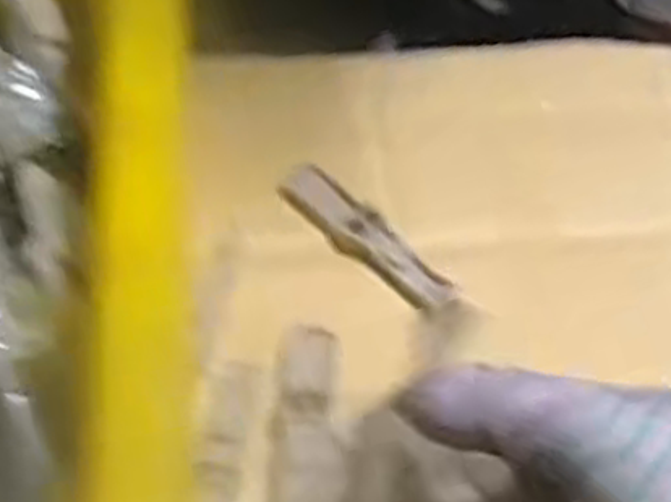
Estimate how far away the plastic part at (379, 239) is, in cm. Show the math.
Edge pixels: (285, 177), (456, 304)
True size: about 9.5 cm
Size in the image = sqrt((456 - 285)^2 + (304 - 177)^2) = 213 px
Focal length: about 1150 px
Depth = focal length * true size / size in the image = 1150 * 9.5 / 213 = 51.3 cm
